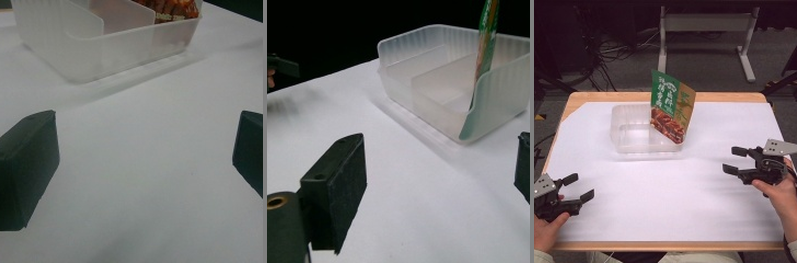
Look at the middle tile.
Q: Grasp planning: width of the tub at pixel (512, 77)?
A. 12.5 cm B. 43.9 cm C. 82.1 cm D. 23.5 cm
A: D
Q: How long would a straight line from the tub at pixel (512, 77) to the packet at pixel (482, 60) be?
A. 14.7 cm B. 25.6 cm C. 8.5 cm D. 4.9 cm
A: D
